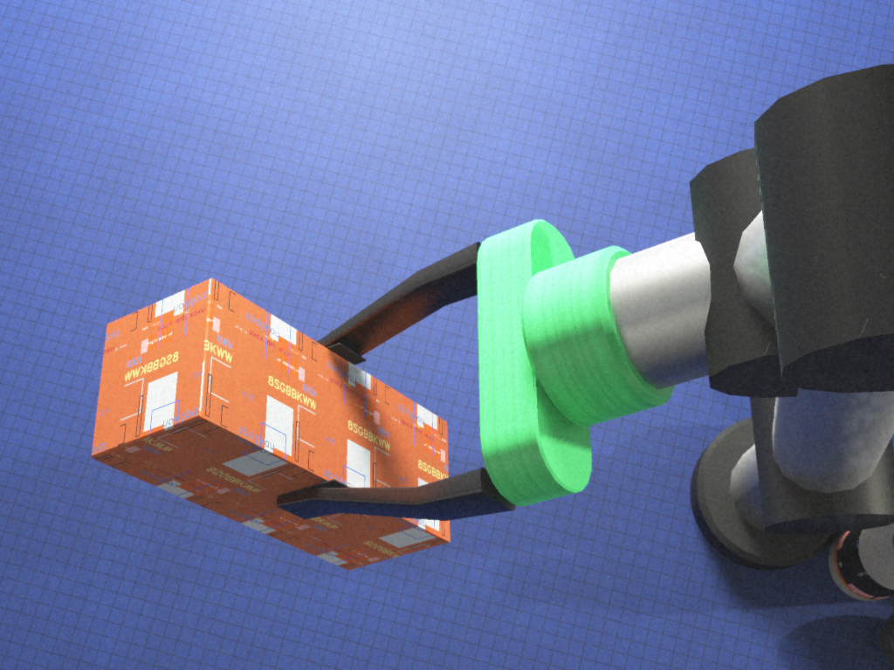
Compute the norm of the vector from the box at 262,424 to point 677,301. Use centimeters.

approx. 20.2 cm

ok so the box at 262,424 and point 846,146, which one is further away from the camera in this shot

the box at 262,424

How far is point 496,30 located from point 677,244 (centimeters)?

approx. 52.7 cm

Estimate the true distance between point 769,546 and point 441,101. Use centimeters.

approx. 41.1 cm

Range to point 441,101 (centimeters)?

approx. 103.7 cm

How big is the depth gap between point 496,30 and point 677,244 (centimeters)?

approx. 48.5 cm

